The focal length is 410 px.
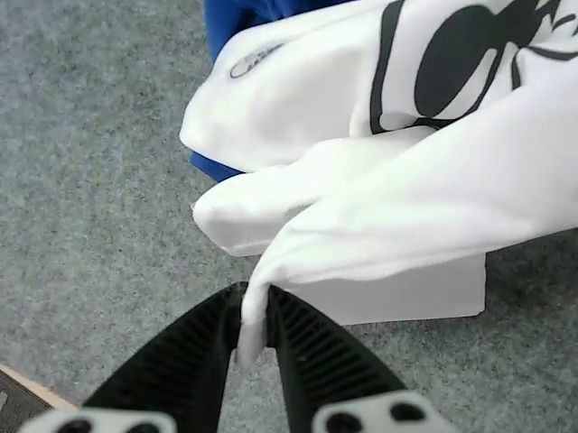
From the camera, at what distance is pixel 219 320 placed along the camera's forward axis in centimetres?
10.6

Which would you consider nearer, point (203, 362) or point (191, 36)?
point (203, 362)

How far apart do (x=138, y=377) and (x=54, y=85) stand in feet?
0.65

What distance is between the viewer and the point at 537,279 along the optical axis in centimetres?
18.2

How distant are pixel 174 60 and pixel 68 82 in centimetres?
6.3

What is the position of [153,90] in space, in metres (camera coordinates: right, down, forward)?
(-0.065, -0.063, 0.215)

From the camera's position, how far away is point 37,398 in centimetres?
23.0

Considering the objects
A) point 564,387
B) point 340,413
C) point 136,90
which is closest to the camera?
point 340,413

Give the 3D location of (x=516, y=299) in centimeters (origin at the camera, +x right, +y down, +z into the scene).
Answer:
(10.6, 3.9, 18.5)

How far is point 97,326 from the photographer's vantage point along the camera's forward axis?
22.9 cm

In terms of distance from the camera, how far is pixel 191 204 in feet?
0.70

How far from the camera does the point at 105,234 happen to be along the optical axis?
22.5 centimetres

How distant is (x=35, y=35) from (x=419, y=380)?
10.61 inches

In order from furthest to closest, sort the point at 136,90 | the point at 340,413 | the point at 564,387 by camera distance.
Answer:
the point at 136,90 → the point at 564,387 → the point at 340,413

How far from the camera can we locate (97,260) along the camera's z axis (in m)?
0.23

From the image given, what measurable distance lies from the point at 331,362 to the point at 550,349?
146mm

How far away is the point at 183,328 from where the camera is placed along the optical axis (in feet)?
0.33

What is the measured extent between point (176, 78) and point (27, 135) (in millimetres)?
94

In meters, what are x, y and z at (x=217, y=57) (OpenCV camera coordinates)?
(-0.030, -0.074, 0.197)

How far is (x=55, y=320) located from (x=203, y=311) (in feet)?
0.55

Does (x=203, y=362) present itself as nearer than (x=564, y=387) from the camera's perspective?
Yes

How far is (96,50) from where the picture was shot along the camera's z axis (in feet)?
0.72

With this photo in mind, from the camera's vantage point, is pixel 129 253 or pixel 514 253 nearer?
pixel 514 253
